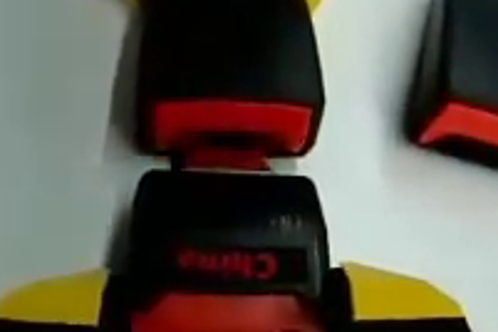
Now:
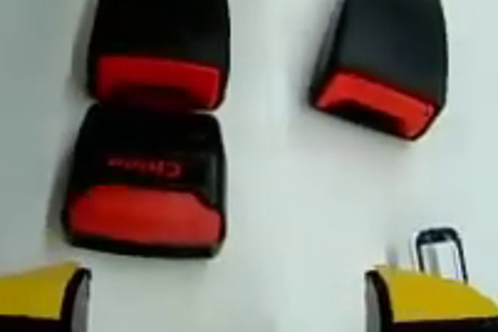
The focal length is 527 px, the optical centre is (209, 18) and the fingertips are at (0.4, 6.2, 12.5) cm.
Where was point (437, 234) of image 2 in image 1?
out of view
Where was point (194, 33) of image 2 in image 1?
[269, 63]
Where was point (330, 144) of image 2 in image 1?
[434, 187]
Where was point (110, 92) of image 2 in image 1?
[168, 145]
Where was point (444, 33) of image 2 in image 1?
out of view
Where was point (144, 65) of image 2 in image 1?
[210, 109]
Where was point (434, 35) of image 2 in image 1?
out of view
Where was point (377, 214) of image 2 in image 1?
[495, 270]
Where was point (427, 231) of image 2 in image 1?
out of view
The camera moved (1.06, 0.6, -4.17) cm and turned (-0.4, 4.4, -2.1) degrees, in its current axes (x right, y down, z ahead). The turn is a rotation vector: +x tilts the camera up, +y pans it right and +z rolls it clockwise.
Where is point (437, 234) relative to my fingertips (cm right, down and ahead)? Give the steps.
Match in image 1: out of view, so can't triangulate
Depth ≈ 17.1 cm
Right of the camera ≈ 8.4 cm
Down from the camera ≈ 8.0 cm
Offset = (right, down, depth) − fingertips = (8.4, 8.0, 17.1) − (0.4, 6.2, 12.5) = (8.0, 1.8, 4.6) cm
If I closed now, would that point be between the fingertips? no
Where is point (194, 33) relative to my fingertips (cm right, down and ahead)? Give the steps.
Match in image 1: (269, 63)
Lens distortion: small
Without the rotation = (269, 63) rotated by (0.4, -4.4, 2.1) degrees = (227, 60)
Disparity in x = 227 − 194 = 33 px
Pixels from centre = 227 − 209 = 18 px
Depth = (focal length × move right − pixels from centre × move ahead) / disparity = (527 × 1.06 − 18 × (-4.17)) / 33 = (558.62 − (-75.06)) / 33 = 633.68 / 33 = 19.2 cm
Right of the camera = (x − centre x) × depth / focal length = (194 − 209) × 19.2 / 527 = -0.5 cm
Down from the camera = (y − centre y) × depth / focal length = (33 − 18) × 19.2 / 527 = 0.5 cm
Offset = (right, down, depth) − fingertips = (-0.5, 0.5, 19.2) − (0.4, 6.2, 12.5) = (-0.9, -5.7, 6.7) cm
If I closed now, would that point be between the fingertips? no
